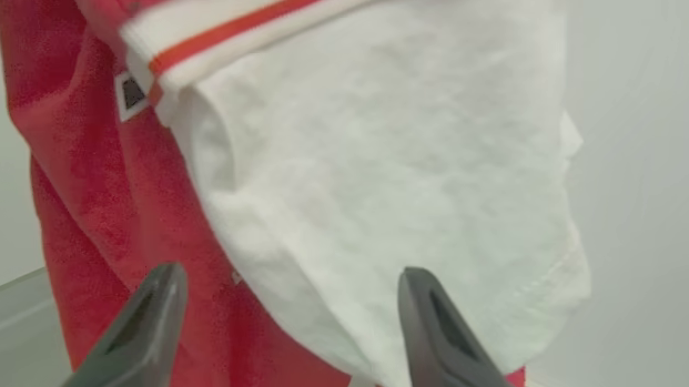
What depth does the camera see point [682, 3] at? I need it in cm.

50.2

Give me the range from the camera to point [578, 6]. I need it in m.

0.545

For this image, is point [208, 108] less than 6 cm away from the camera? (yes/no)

no

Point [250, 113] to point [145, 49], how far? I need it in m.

0.024

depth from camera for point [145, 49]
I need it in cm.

10.7

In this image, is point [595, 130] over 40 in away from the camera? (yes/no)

no

